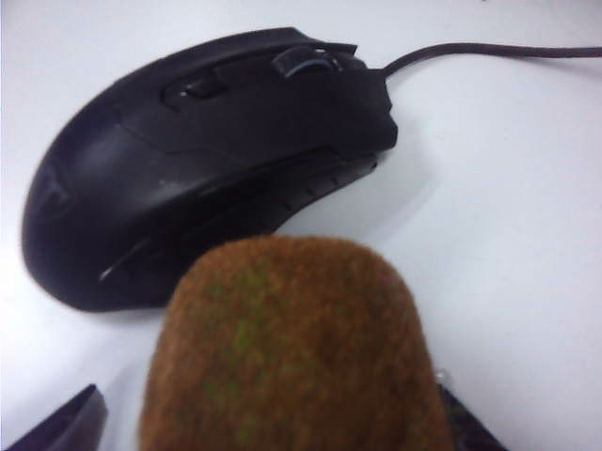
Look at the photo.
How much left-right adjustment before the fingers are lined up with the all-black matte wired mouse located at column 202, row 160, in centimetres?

1.8 left

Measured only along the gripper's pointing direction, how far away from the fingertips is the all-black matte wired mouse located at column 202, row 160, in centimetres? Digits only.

3.9

